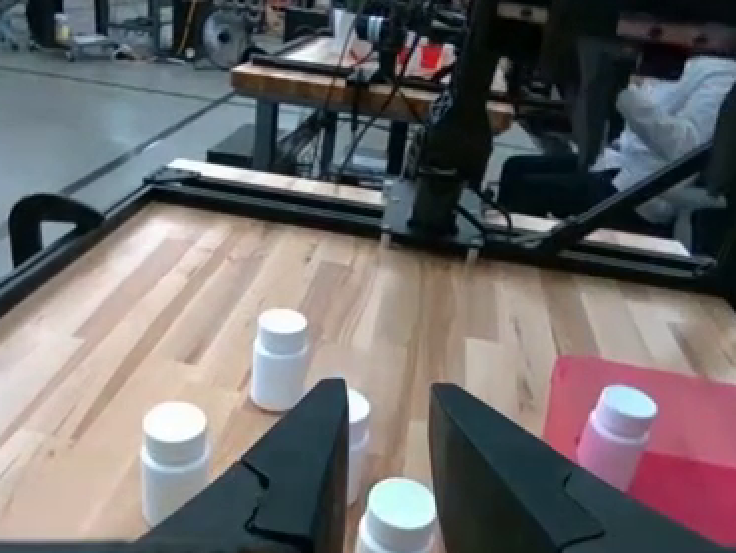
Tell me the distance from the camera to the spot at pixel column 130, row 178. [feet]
10.5 ft
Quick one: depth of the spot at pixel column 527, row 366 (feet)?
2.0 ft
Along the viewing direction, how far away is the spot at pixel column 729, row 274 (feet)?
2.5 ft
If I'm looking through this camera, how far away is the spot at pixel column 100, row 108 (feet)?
13.8 ft
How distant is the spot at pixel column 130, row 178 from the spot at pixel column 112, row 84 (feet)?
6.8 ft
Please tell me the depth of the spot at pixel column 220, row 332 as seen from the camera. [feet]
1.9 ft
